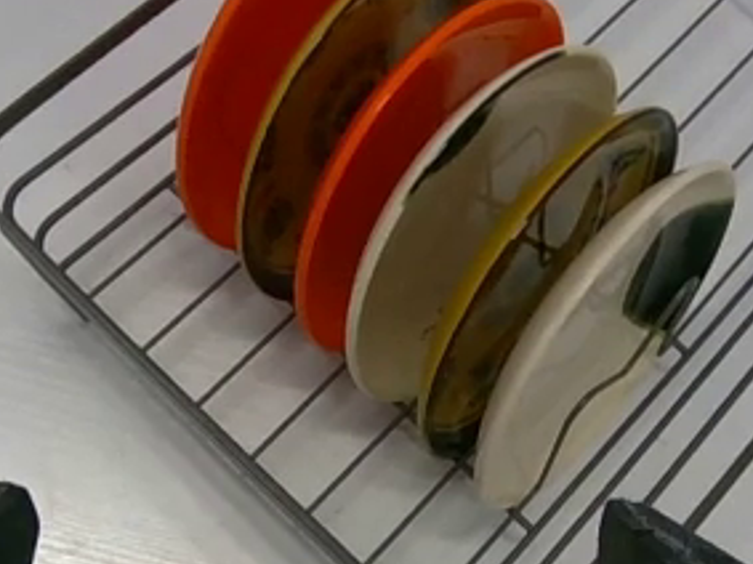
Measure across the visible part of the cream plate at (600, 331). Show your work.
Physical size ≈ 13.9 cm
Edges: (493, 507), (709, 162)
Size in the image = sqrt((709 - 493)^2 + (507 - 162)^2) = 407 px
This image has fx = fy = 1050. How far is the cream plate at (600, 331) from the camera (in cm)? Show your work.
Depth = focal length * physical size / size in the image = 1050 * 13.9 / 407 = 35.9 cm
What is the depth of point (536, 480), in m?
0.382
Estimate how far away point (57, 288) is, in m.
0.406
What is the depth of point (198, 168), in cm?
35.4
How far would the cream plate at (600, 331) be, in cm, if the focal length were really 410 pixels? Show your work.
Depth = focal length * physical size / size in the image = 410 * 13.9 / 407 = 14.0 cm
